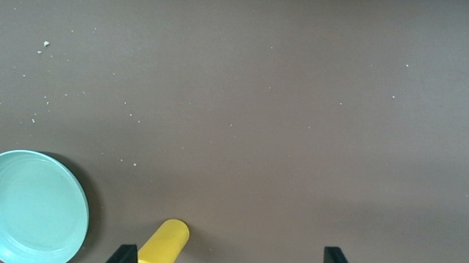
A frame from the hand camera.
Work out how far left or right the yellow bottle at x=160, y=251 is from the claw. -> Left by 11 cm
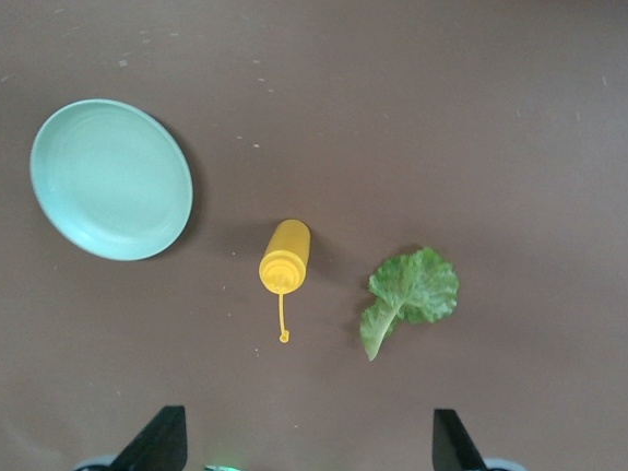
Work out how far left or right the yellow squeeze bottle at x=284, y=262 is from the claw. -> Left by 4 cm
